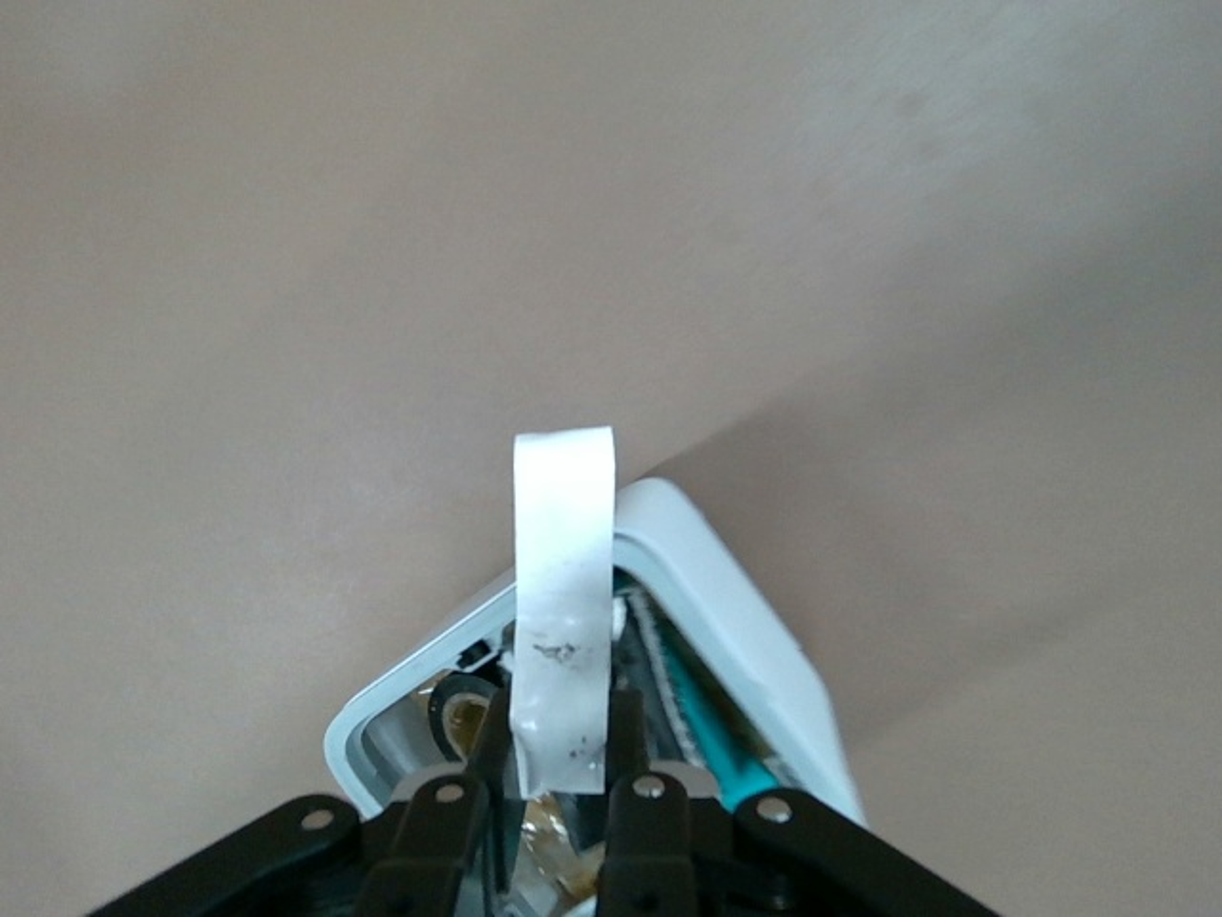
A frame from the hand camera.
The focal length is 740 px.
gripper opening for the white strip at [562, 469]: 1.8cm
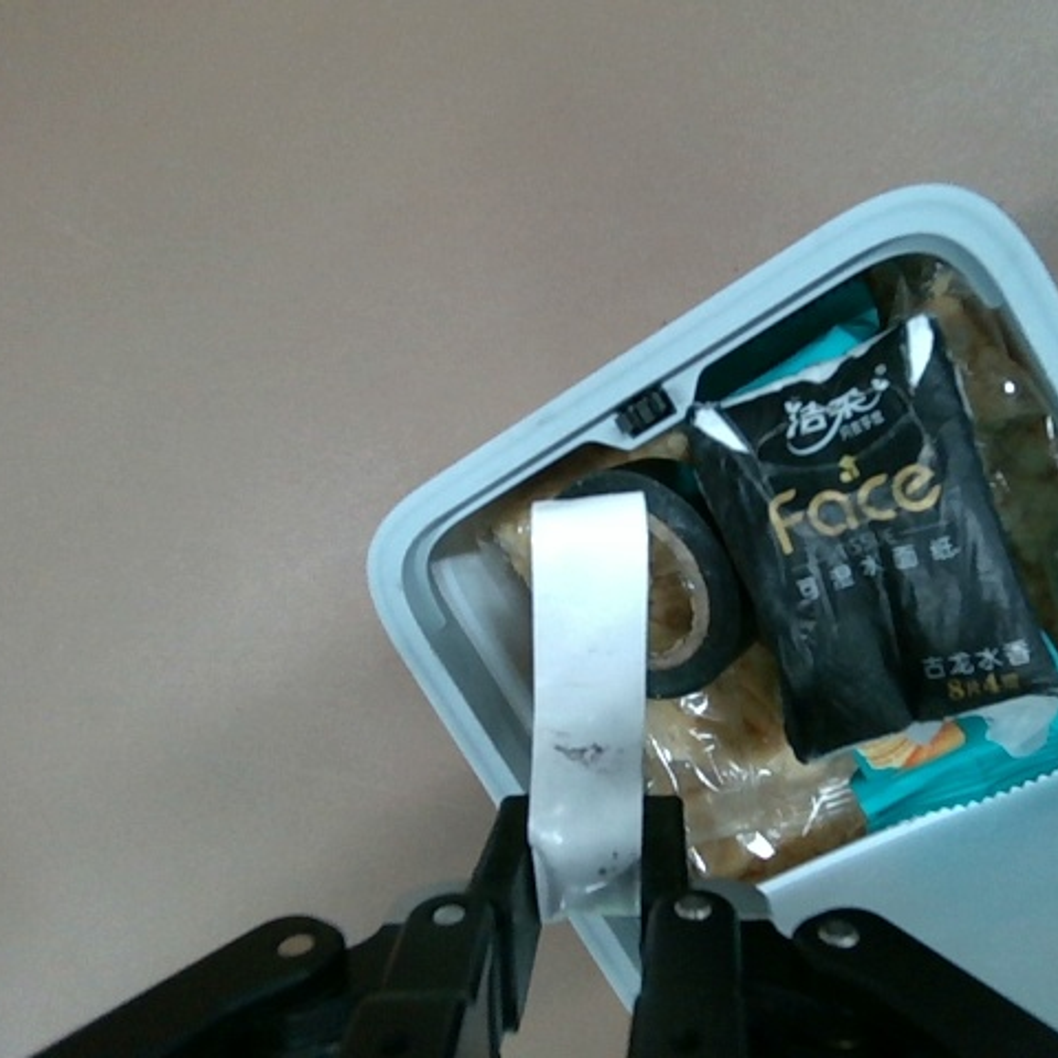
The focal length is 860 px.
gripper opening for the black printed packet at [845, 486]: 4.7cm
